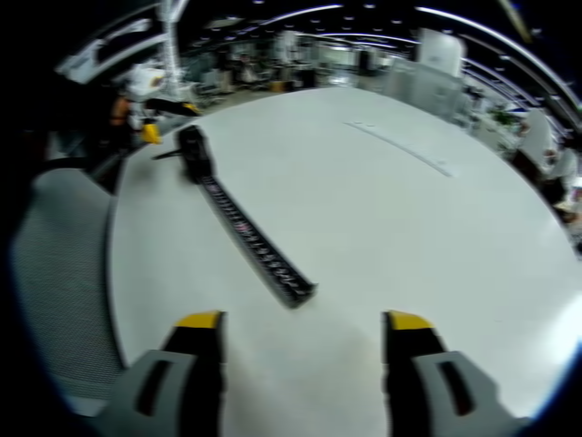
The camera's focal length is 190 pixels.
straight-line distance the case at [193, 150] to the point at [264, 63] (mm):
5379
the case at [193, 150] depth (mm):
254
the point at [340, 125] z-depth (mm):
437
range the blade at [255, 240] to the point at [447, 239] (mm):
247
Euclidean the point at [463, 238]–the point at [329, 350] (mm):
240
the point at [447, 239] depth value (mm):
203
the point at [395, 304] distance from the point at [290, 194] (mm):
186
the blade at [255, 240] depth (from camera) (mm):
196
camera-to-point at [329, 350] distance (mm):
134
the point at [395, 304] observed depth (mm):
158
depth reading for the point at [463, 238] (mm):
204
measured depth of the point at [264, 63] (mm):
3692
